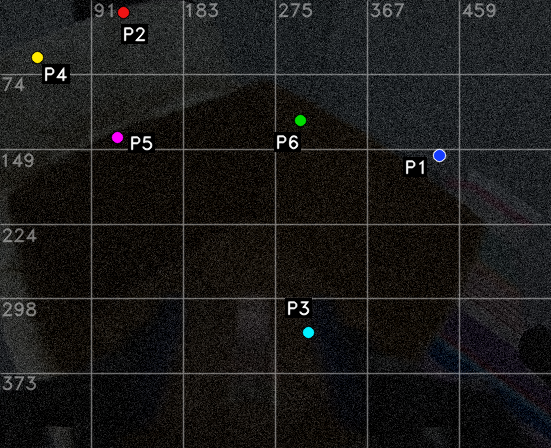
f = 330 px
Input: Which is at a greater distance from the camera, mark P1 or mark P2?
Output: Mark P1
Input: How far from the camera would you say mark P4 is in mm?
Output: Approx. 305 mm
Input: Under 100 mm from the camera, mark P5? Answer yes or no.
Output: No
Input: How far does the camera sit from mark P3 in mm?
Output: Approx. 381 mm
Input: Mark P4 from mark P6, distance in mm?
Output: Approx. 364 mm
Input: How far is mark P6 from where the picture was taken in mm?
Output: Approx. 339 mm
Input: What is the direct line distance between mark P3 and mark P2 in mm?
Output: Approx. 535 mm
